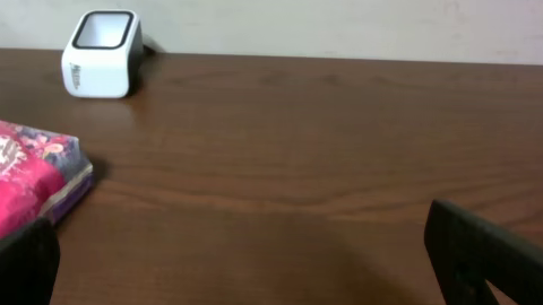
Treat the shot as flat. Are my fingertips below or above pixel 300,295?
Above.
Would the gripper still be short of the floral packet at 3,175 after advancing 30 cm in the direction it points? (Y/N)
N.
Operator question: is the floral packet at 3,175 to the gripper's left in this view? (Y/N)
Y.
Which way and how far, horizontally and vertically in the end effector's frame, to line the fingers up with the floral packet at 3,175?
Left 17.3 cm, down 9.0 cm.
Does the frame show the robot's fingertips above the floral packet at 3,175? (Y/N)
N.
